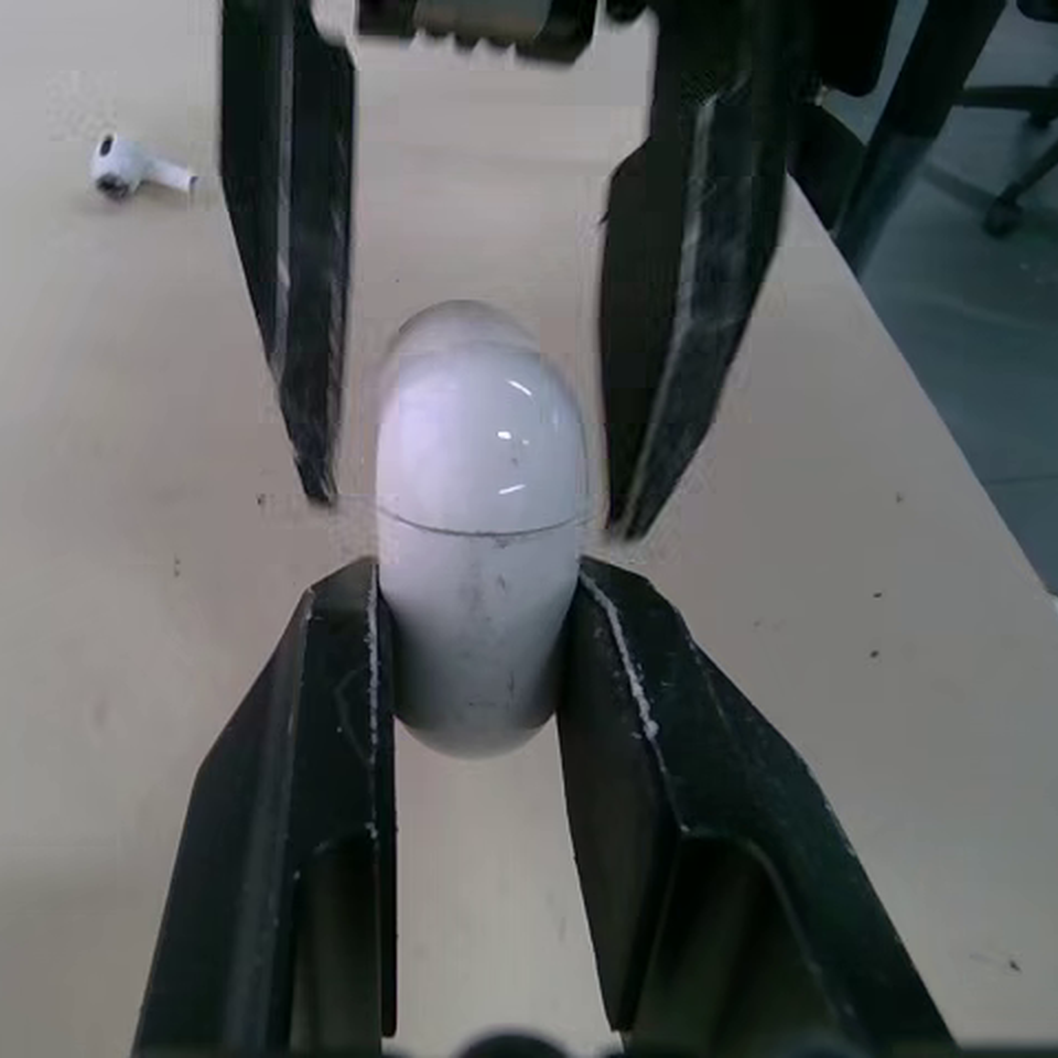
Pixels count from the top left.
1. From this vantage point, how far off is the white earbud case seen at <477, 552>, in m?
approx. 0.074 m
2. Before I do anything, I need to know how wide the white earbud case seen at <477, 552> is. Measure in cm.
approx. 1.9 cm
